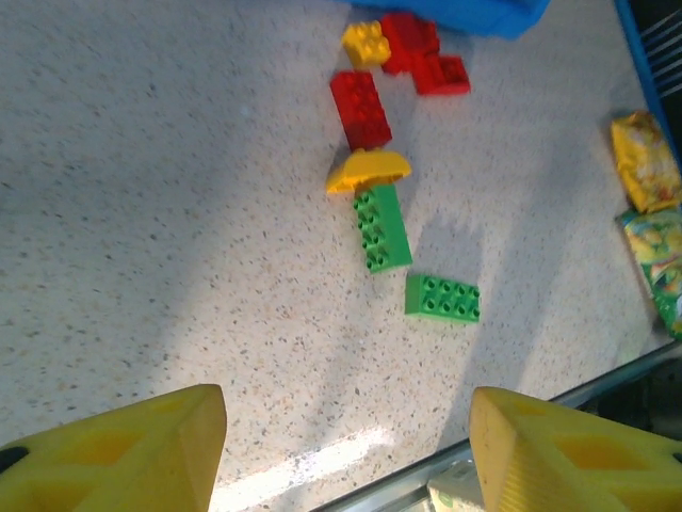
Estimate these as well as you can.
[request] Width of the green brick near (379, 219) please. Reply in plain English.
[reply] Around 3.3cm across.
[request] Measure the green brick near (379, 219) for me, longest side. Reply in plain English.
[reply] Looks like 6.2cm.
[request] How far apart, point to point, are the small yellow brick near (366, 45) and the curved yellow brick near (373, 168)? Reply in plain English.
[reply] Roughly 12.1cm.
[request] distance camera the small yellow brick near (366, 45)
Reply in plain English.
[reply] Depth: 35.4cm.
